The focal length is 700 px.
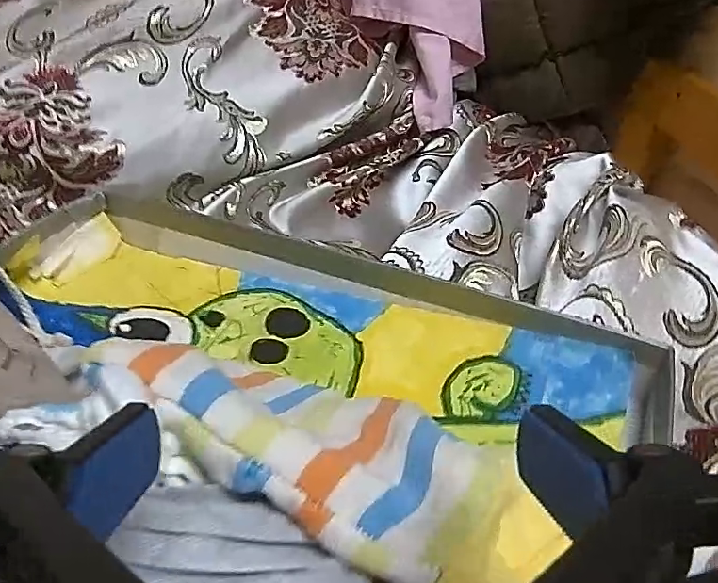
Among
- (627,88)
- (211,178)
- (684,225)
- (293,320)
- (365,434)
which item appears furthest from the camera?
(627,88)

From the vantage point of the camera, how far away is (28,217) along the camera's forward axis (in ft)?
1.53

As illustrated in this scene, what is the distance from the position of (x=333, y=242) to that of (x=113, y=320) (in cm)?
22.0

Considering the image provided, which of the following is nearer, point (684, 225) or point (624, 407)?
point (624, 407)

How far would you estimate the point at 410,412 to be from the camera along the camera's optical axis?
0.803 ft

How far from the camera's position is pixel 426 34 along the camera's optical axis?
0.63 metres

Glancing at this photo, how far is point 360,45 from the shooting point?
62.0 cm

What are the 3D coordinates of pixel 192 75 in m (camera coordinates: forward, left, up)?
(0.532, 0.133, 0.172)

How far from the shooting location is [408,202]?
590mm

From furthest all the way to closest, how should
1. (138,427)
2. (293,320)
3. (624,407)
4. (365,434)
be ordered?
(293,320) > (624,407) > (365,434) > (138,427)

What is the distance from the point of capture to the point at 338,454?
0.688 ft

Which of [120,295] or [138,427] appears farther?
[120,295]

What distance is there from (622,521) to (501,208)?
1.299ft

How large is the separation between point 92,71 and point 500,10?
38.2 centimetres

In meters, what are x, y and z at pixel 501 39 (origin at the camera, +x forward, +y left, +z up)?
(0.636, -0.139, 0.242)

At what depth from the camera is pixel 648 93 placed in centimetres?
57.6

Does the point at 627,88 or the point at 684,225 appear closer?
the point at 684,225

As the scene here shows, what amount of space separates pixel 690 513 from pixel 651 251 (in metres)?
0.34

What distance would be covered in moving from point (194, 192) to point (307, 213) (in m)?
0.09

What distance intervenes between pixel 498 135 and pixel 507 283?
251 mm

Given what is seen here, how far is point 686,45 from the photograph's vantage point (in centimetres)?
54.8

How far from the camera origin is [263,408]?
0.22 metres

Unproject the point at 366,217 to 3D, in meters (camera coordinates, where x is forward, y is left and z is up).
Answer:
(0.579, -0.006, 0.062)
